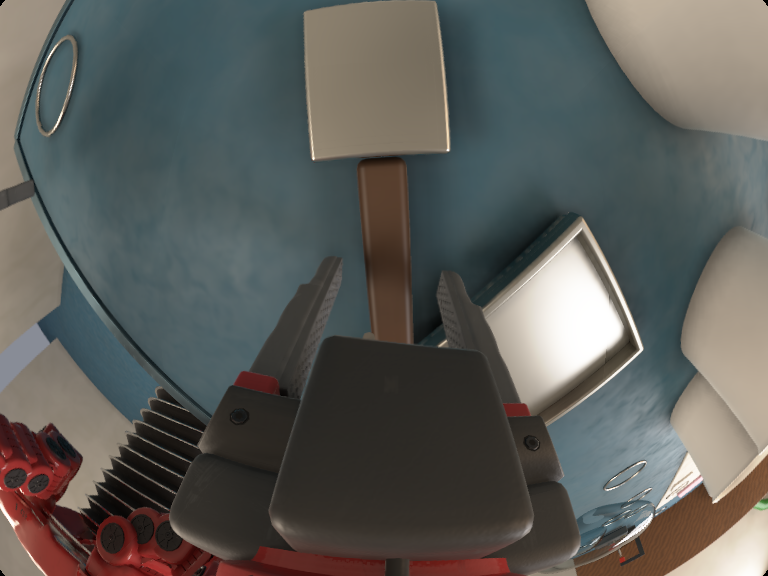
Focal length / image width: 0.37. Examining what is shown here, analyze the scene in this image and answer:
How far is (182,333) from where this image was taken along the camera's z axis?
23.0 centimetres

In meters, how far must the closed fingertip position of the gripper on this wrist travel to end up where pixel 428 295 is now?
0.042

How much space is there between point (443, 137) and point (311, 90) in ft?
0.226

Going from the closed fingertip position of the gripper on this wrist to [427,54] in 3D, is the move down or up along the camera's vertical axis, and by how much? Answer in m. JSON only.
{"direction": "up", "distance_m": 0.106}

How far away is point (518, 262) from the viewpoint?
17.0 centimetres

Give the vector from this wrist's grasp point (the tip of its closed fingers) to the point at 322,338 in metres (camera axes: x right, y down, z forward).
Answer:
(-0.052, 0.046, 0.051)

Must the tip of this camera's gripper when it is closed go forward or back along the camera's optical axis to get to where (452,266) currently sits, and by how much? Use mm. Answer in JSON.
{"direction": "forward", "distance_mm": 19}

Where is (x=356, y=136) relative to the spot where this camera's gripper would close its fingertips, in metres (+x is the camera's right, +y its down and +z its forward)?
(-0.017, -0.066, -0.045)

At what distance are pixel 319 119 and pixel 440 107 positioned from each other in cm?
5.9

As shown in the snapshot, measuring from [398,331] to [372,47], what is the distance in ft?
0.518

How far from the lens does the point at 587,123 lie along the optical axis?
135 mm

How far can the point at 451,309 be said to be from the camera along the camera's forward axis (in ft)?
0.436

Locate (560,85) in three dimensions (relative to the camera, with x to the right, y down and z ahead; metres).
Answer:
(0.113, -0.130, 0.127)

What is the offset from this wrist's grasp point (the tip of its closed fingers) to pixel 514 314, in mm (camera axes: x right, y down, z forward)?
(89, 26, 22)

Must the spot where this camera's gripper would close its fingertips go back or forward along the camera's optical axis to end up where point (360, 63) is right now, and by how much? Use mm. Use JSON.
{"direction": "back", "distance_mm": 60}

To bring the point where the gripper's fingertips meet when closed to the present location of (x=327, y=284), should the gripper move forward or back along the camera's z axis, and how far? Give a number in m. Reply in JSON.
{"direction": "back", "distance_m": 0.035}

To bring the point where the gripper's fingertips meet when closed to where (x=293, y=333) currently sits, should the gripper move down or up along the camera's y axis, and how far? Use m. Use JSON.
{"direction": "down", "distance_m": 0.023}

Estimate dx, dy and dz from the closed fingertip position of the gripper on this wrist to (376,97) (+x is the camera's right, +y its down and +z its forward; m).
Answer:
(-0.008, -0.084, -0.052)

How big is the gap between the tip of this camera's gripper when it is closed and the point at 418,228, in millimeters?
37

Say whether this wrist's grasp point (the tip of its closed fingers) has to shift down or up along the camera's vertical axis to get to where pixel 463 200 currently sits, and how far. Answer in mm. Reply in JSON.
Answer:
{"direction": "up", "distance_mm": 47}
